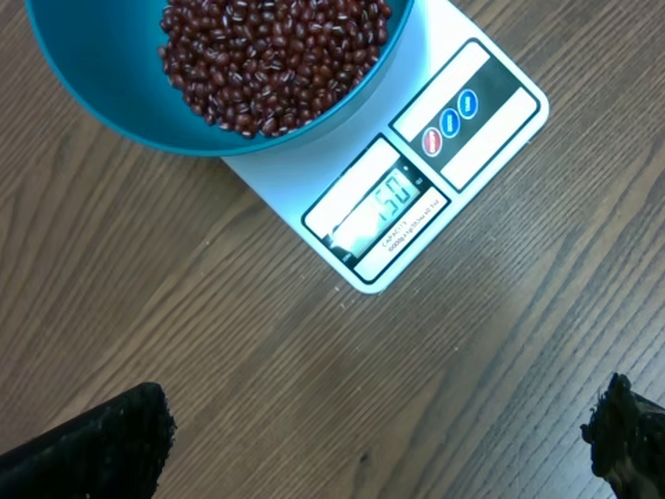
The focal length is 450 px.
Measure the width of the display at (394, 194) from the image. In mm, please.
20
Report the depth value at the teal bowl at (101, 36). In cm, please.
21.5
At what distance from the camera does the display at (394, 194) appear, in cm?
25.4
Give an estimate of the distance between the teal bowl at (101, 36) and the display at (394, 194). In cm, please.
16.4
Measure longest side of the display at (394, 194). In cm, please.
5.4
